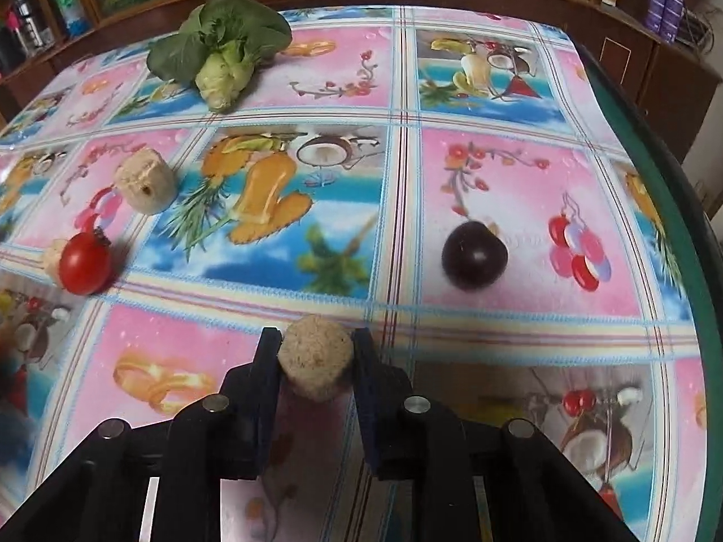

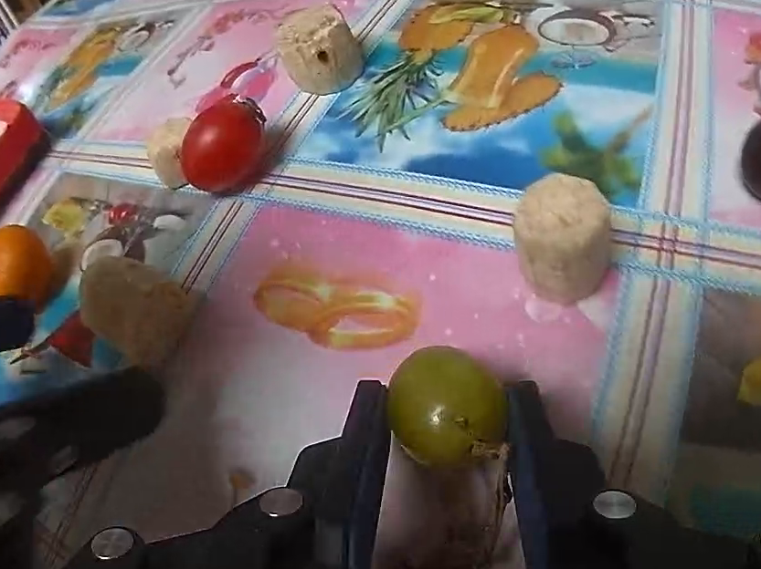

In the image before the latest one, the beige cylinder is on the left.
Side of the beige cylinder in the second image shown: right.
